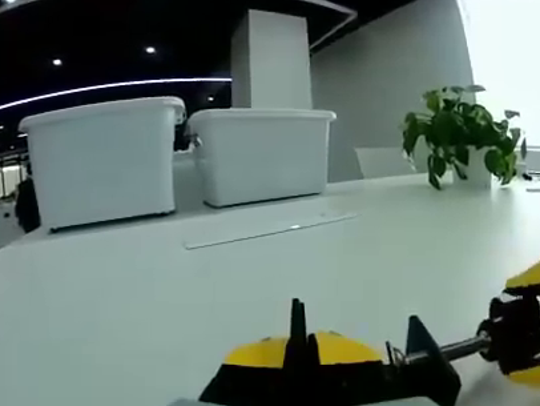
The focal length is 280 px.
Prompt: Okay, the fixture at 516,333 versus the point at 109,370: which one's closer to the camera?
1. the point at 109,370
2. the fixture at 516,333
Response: 2. the fixture at 516,333

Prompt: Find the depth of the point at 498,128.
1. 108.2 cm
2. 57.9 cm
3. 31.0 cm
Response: 2. 57.9 cm

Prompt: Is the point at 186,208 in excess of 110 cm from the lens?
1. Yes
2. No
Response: 2. No

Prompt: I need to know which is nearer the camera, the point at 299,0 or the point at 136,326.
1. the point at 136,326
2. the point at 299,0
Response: 1. the point at 136,326

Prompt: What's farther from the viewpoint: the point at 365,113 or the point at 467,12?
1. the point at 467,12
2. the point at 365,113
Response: 2. the point at 365,113

